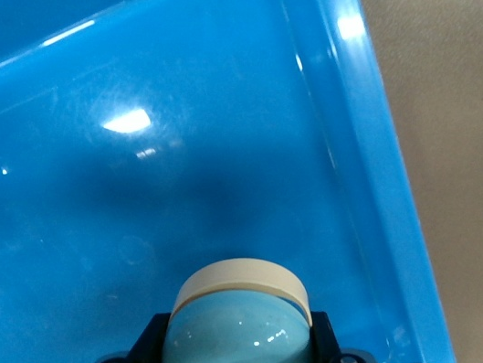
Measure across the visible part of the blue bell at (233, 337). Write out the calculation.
Actual size ≈ 5.0 cm
Endpoints: (165, 337), (310, 337)
Apparent size = 310 - 165 = 145 px
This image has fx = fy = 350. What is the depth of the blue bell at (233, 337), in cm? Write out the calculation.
Distance = focal length · actual size / apparent size = 350 · 5.0 / 145 = 12.1 cm
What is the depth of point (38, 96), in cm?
17.1
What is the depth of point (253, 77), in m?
0.158
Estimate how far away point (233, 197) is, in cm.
17.3
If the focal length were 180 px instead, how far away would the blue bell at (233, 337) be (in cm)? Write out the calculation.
Distance = focal length · actual size / apparent size = 180 · 5.0 / 145 = 6.2 cm
